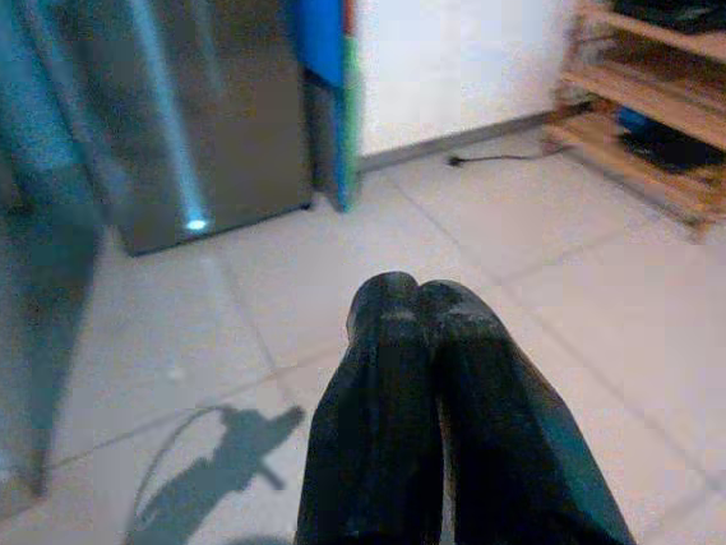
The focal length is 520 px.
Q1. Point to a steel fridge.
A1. [188, 87]

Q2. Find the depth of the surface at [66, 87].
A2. 94.4cm

